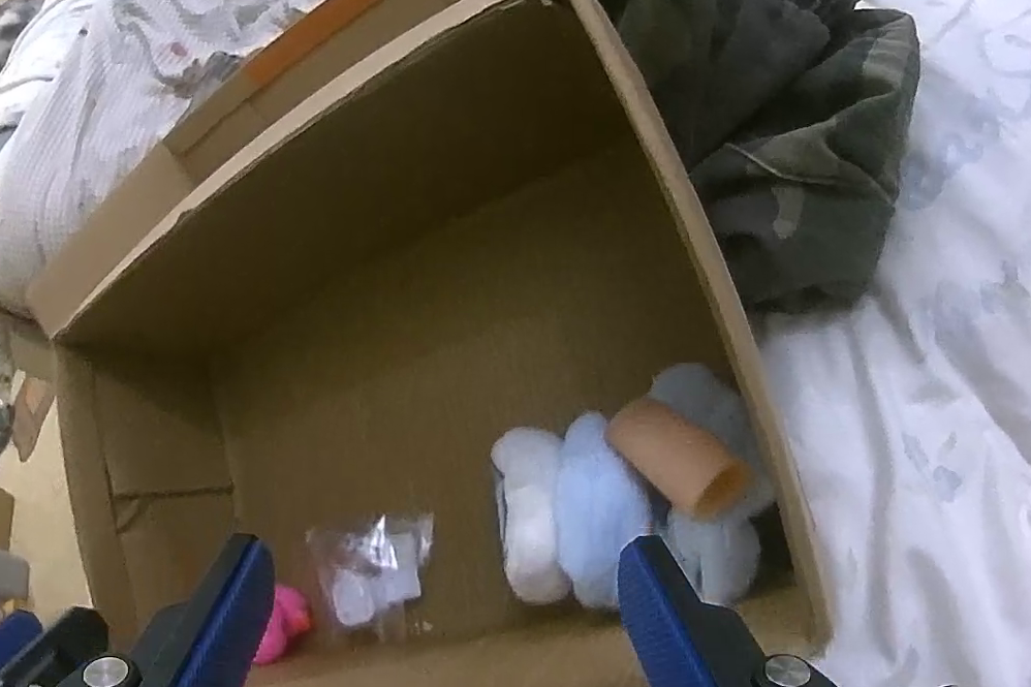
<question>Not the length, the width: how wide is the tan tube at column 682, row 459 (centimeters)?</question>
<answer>It's about 2.2 cm across.</answer>
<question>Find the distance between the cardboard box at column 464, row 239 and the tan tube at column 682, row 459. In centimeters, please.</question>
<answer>~14.8 cm</answer>
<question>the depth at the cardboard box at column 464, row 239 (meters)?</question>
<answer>Somewhere near 0.276 m.</answer>
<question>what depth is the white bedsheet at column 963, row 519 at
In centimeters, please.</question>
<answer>Roughly 16.4 cm from the viewpoint.</answer>
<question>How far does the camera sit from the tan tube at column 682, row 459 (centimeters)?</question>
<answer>It's 17.0 cm away.</answer>
